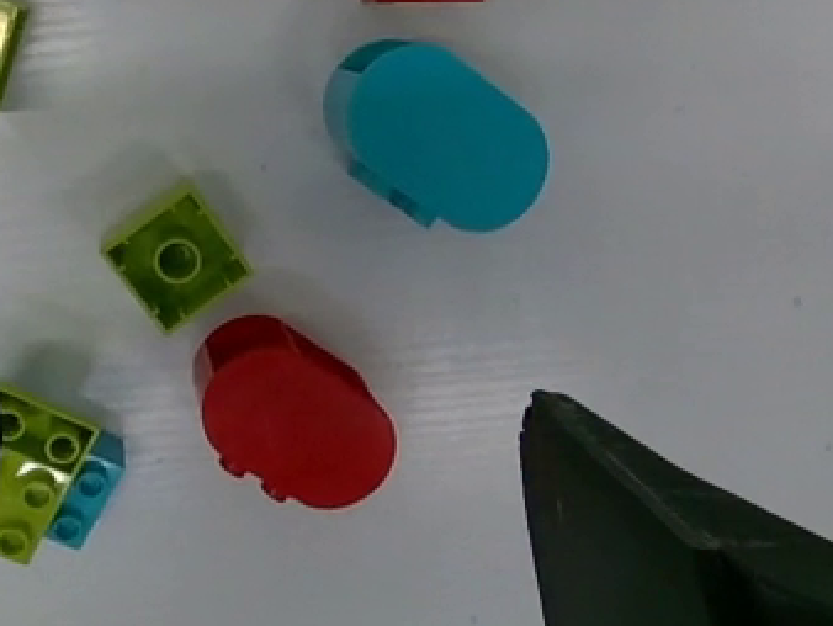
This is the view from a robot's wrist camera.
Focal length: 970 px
1. Answer down or up: on screen, which way is the rounded blue brick @ <444, 141> from the rounded red brick @ <296, 417>?
Options: down | up
up
2. Horizontally in the photo, is the path from the rounded red brick @ <296, 417> to the rounded blue brick @ <444, 141> to the right or to the left?
Options: right | left
right
3. Which horizontal direction in the frame leads the small green brick @ <176, 255> to the rounded blue brick @ <444, 141>?
Options: right | left
right
4. To head to the small green brick @ <176, 255>, should the rounded blue brick @ <444, 141> move down or up in the image?
Options: down | up
down
